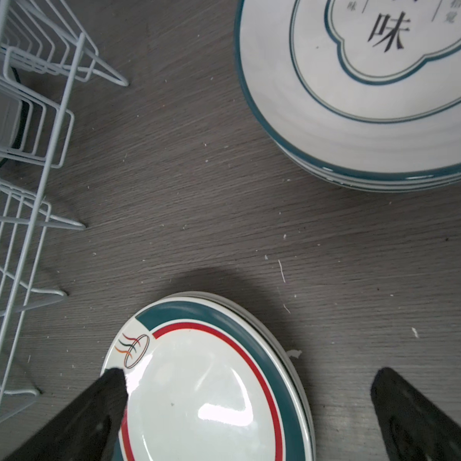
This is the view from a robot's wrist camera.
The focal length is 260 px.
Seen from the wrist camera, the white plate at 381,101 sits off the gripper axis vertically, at 0.085 metres up.
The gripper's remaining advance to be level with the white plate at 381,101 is 0.105 metres.
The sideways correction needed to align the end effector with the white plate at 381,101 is 0.073 metres to the right.
